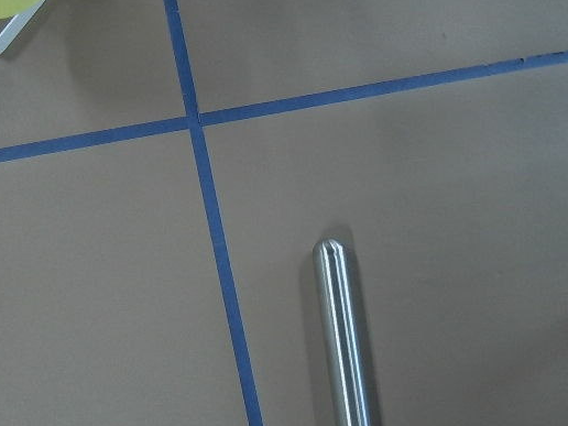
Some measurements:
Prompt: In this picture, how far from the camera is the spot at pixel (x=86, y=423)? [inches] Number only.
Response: 14.0

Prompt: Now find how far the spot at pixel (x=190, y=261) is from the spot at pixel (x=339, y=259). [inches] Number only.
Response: 4.3

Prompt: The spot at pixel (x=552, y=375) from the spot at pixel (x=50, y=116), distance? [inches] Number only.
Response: 16.7

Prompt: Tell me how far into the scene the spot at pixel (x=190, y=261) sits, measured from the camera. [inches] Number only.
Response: 14.7

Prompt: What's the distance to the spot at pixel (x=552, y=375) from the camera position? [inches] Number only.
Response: 15.4

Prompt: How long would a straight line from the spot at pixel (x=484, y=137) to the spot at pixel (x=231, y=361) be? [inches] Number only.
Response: 10.2

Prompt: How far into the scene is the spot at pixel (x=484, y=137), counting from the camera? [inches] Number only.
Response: 15.9

